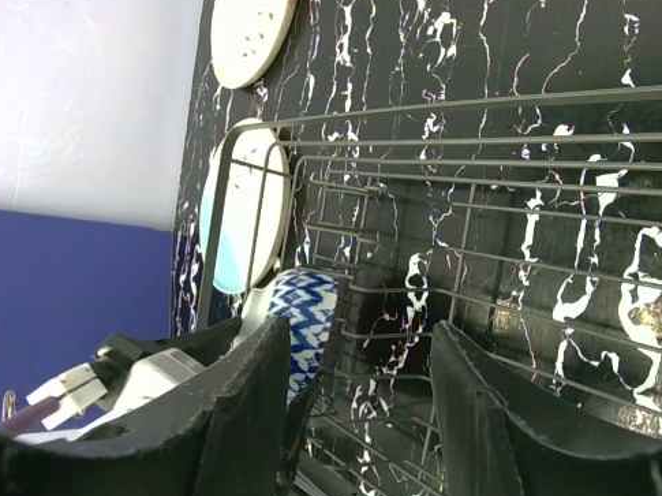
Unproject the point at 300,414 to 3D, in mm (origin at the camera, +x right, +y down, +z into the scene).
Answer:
(-19, 106, 339)

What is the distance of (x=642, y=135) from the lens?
0.28 m

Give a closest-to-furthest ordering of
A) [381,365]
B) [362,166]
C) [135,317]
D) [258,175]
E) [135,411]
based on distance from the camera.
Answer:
[135,411]
[381,365]
[362,166]
[258,175]
[135,317]

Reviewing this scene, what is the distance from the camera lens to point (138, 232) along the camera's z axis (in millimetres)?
810

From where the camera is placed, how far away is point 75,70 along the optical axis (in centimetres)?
76.9

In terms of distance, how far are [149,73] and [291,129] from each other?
0.36 m

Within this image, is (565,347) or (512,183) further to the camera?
(512,183)

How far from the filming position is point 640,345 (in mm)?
271

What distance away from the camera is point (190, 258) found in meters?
0.78

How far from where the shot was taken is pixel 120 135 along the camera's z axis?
0.81 meters

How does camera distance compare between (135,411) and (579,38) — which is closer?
(135,411)

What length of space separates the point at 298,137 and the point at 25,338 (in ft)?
1.48

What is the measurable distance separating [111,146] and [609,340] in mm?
728

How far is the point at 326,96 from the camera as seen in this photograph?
0.54m

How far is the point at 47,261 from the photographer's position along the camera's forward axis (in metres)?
0.73

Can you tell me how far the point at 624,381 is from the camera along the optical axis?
278 millimetres

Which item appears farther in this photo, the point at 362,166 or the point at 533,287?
the point at 362,166

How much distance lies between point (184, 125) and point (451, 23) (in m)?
0.55

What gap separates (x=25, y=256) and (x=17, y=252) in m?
0.01

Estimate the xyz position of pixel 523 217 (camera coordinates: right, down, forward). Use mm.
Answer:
(125, -20, 341)

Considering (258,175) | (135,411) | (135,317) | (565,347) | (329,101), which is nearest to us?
(135,411)

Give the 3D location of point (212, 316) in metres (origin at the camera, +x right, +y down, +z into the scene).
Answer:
(-0.153, 0.089, 0.703)

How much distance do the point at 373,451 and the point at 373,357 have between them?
7.5 cm
